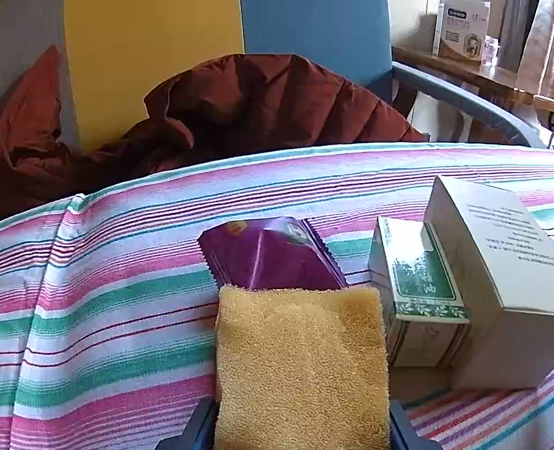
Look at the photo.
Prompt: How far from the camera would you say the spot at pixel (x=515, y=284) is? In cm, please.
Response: Around 10.7 centimetres

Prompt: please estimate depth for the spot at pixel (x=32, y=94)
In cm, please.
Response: Around 53.8 centimetres

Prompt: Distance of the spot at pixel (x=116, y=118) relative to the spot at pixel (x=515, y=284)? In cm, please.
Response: Around 78.1 centimetres

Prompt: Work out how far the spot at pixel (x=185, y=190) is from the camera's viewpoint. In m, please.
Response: Around 0.258 metres

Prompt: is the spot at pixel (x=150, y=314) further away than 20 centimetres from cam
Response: No

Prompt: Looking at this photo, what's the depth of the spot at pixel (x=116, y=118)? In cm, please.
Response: Around 70.3 centimetres

